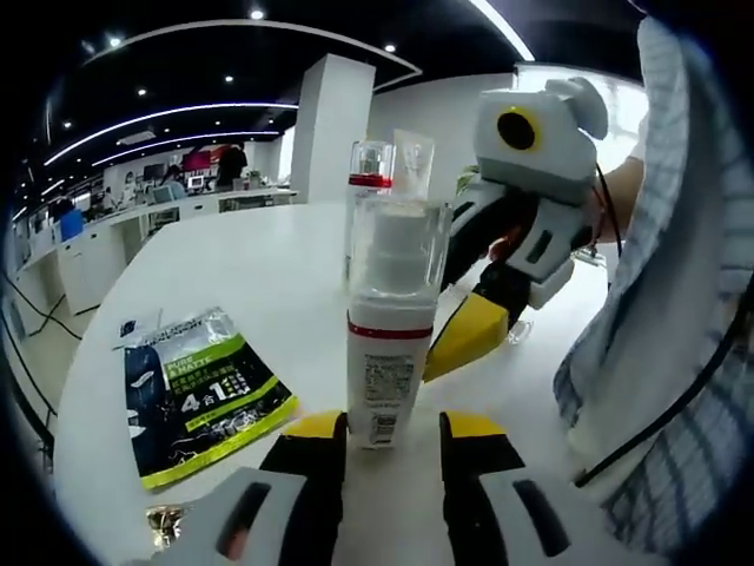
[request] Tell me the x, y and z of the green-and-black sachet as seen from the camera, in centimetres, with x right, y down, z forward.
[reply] (-12.1, 6.4, 11.9)
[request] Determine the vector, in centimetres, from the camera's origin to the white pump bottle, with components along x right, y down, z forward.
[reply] (0.1, 1.4, 7.8)
